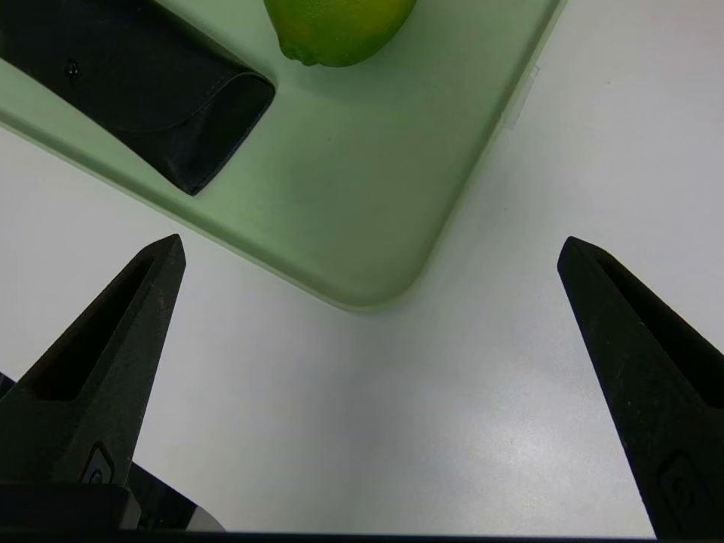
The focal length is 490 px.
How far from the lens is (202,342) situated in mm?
264

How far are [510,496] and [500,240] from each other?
0.12m

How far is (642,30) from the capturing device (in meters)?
0.23

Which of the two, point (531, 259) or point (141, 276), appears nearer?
point (141, 276)

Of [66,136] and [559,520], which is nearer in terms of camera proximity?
[559,520]

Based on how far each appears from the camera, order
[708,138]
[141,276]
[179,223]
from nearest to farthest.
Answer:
[141,276] < [708,138] < [179,223]

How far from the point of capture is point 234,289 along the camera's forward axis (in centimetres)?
25.9

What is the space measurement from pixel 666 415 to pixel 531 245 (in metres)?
0.16

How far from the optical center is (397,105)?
242mm

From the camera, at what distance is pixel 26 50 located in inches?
9.60

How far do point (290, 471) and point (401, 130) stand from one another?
18.5cm

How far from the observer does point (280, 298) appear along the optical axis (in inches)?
10.04

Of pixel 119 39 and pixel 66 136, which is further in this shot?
pixel 66 136

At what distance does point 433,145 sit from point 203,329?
0.507 ft

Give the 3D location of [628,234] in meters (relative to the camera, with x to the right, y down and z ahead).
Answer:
(0.119, -0.016, 0.227)

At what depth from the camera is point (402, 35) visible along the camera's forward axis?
24.1cm

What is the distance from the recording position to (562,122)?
9.08 inches

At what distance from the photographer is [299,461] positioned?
0.26 metres

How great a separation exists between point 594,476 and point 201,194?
23.8cm

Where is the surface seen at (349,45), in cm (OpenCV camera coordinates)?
(-0.6, -9.5, 20.6)

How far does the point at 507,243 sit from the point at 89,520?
0.21 meters

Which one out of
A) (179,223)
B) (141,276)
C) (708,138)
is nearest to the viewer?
(141,276)

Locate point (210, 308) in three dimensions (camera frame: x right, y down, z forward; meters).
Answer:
(-0.083, 0.020, 0.262)
